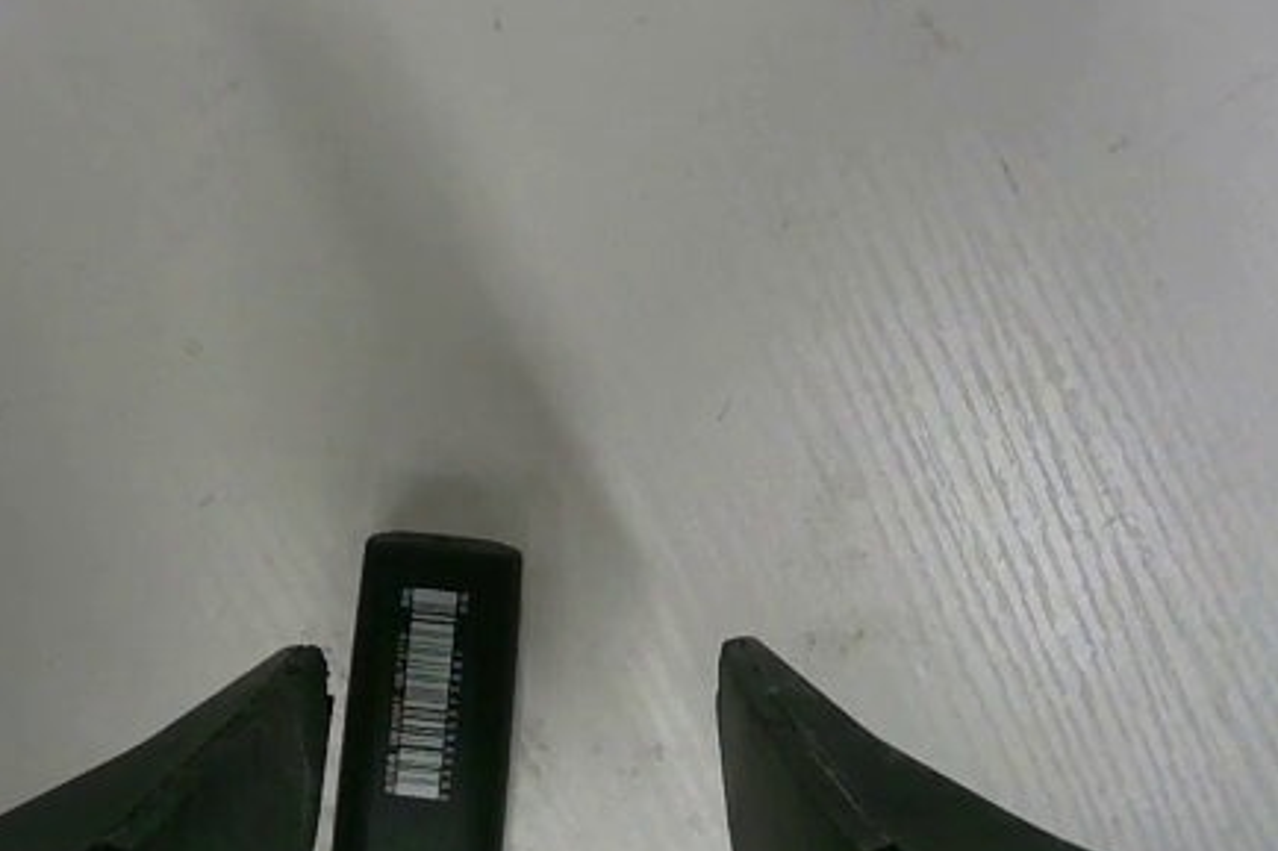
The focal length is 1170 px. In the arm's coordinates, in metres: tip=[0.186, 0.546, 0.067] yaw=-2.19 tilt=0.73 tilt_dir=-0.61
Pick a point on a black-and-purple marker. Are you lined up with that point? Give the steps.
Black-and-purple marker: pixel (416, 831)
Going straight down, the gripper lands at: (530, 615)
Offset right in the image ≈ -0.018 m
Offset up in the image ≈ -0.032 m
Image right, in the arm's axes = (cos(yaw), sin(yaw)) = (cos(-2.19), sin(-2.19)) = (-0.580, -0.814)
Image up, in the arm's axes = (-sin(yaw), cos(yaw)) = (0.814, -0.580)
Move = offset right * image right + offset up * image up = -0.018 * (-0.580, -0.814) + (-0.032) * (0.814, -0.580) = (-0.016, 0.033) m
New position = tip + move = (0.186, 0.546) + (-0.016, 0.033) = (0.170, 0.579) m
Length of the move = sqrt((-0.016)^2 + 0.033^2) = 0.037 m
Lined up (within 0.02 m)? 0.037 >= 0.02, so no
